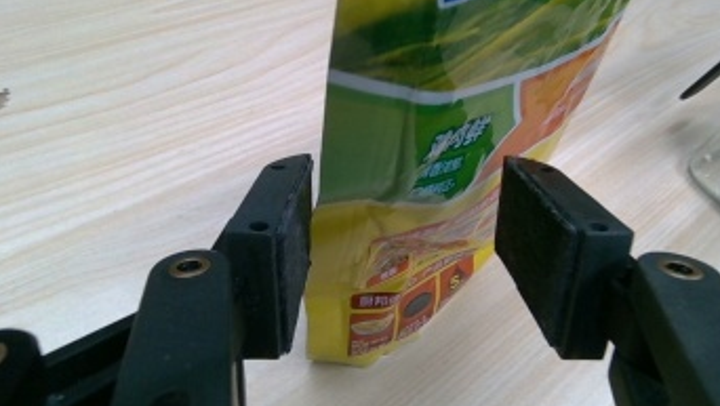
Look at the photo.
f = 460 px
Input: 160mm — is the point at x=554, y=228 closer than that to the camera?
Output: yes
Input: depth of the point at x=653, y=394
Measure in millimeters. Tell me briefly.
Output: Measured from the camera, the point at x=653, y=394 is 67mm away.
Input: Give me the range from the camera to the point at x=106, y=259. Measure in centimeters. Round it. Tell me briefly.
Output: Measured from the camera, the point at x=106, y=259 is 19cm away.
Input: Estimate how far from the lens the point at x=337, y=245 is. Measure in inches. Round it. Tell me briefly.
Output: Measured from the camera, the point at x=337, y=245 is 4in away.
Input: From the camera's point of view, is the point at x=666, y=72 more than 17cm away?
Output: yes
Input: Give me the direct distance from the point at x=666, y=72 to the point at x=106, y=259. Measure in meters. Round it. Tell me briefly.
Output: A string stretched from the point at x=666, y=72 to the point at x=106, y=259 would measure 0.38m.
